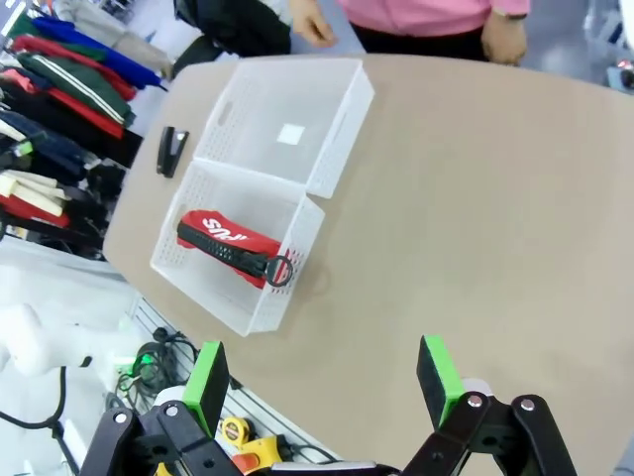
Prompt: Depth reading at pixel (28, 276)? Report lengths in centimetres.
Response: In camera coordinates, pixel (28, 276) has a depth of 143.7 centimetres.

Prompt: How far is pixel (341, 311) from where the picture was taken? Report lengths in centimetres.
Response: The camera sees pixel (341, 311) at a depth of 48.0 centimetres.

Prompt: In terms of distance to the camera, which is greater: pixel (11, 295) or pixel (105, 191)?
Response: Looking at pixel (11, 295) and pixel (105, 191), the one further back is pixel (105, 191).

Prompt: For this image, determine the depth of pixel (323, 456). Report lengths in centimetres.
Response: Pixel (323, 456) appears at a camera distance of 56.7 centimetres.

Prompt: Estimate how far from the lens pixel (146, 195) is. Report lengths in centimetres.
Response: From the lens, pixel (146, 195) is about 83.9 centimetres away.

